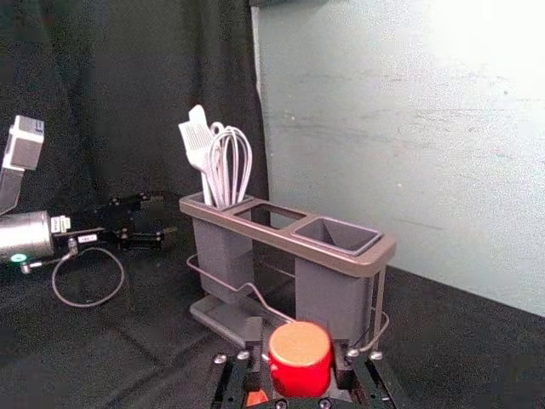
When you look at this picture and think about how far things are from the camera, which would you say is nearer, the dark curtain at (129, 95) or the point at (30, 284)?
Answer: Pretty sure it's the point at (30, 284).
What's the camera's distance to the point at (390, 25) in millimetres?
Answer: About 697 mm from the camera.
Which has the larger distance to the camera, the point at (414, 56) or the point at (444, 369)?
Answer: The point at (414, 56) is more distant.
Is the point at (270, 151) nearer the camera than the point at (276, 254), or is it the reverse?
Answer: Looks like the point at (276, 254).
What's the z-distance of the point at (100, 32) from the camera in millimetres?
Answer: Looks like 745 mm.
